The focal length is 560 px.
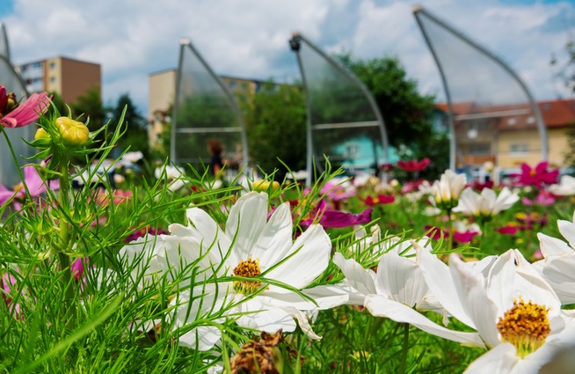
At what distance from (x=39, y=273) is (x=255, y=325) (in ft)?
0.62

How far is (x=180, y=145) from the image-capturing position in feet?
29.3

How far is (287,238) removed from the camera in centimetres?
45

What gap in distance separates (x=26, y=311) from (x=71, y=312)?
0.03m

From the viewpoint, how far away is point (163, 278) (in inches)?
14.6

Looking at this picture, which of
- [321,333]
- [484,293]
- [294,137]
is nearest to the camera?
[484,293]

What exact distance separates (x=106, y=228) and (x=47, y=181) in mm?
63

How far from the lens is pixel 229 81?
114 feet

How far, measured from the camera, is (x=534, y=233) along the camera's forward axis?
2132 millimetres

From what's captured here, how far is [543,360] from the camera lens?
0.90ft

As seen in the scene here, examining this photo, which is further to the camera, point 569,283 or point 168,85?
point 168,85

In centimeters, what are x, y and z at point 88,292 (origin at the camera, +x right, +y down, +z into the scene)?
(-16, 8, 43)

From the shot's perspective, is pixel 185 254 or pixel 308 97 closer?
pixel 185 254

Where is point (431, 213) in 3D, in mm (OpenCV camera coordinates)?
(586, 110, 2366)

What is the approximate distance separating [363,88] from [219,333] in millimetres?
8877

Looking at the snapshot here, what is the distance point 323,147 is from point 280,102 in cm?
1568

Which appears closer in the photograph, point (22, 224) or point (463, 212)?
point (22, 224)

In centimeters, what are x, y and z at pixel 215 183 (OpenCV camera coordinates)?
(-8, 0, 63)

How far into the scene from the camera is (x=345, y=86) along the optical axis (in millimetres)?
9033

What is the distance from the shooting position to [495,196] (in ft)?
4.48

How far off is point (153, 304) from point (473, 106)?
8.19 m

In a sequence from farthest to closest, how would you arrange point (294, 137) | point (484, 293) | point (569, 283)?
point (294, 137)
point (569, 283)
point (484, 293)

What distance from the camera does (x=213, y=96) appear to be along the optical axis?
892 cm
